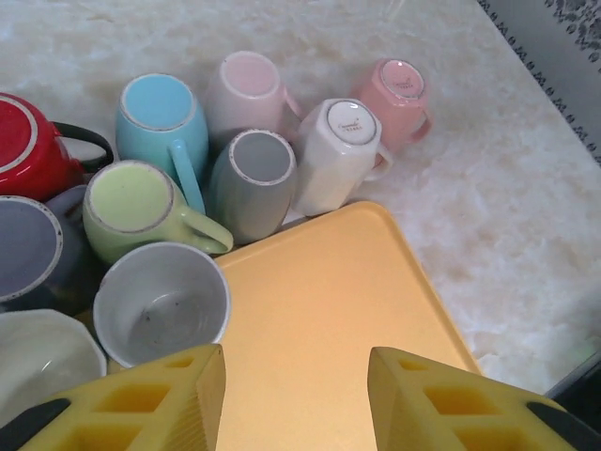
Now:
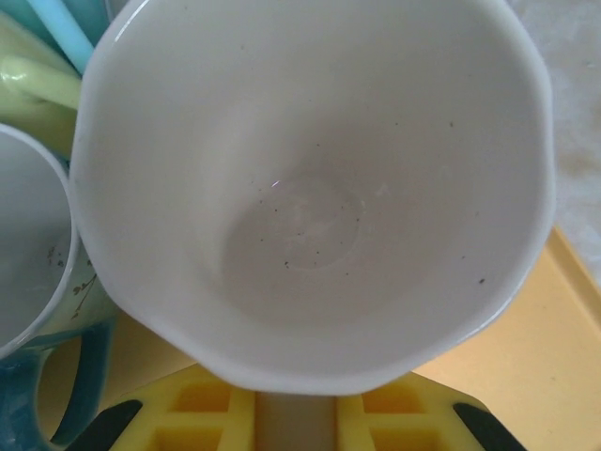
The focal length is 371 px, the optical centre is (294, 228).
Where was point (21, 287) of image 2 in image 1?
[132, 333]
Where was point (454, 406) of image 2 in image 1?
on the gripper
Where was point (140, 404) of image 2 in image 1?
on the gripper
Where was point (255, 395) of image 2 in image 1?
on the gripper
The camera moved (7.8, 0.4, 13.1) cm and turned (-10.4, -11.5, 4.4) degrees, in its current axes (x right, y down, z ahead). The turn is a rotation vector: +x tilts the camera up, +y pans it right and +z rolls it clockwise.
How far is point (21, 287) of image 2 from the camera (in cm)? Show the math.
Same point in image 1: (132, 333)
Lens distortion: small
Corrected for the turn = (132, 333) rotated by (10.4, 11.5, -4.4) degrees = (224, 267)
Disparity in x = 224 - 21 = 203 px
Pixels from centre = 224 - 294 = -70 px
Depth = (focal length * move right - pixels from centre * move ahead) / disparity = (371 * 7.8 - (-70) * 13.1) / 203 = (2893.8 - (-917)) / 203 = 3810.8 / 203 = 18.8 cm
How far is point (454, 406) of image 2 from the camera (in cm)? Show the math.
Same point in image 1: it moves with the camera, so can't triangulate
Estimated depth ~ 6.2 cm
